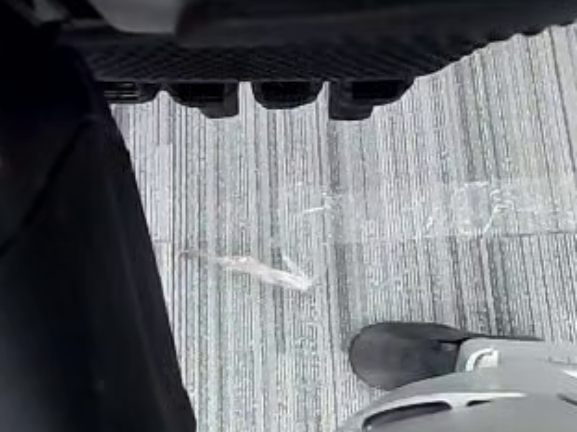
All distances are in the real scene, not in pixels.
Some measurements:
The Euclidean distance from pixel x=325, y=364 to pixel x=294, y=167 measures 21.9 cm.
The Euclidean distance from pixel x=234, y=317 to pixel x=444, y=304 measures 22.1 cm.
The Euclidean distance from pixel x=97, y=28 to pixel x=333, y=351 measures 59.1 cm.
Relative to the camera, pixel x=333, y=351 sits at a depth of 61.6 cm.
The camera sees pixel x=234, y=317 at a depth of 63.4 cm.
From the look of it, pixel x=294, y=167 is 64.8 cm from the camera.
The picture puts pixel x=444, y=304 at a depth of 60.8 cm.
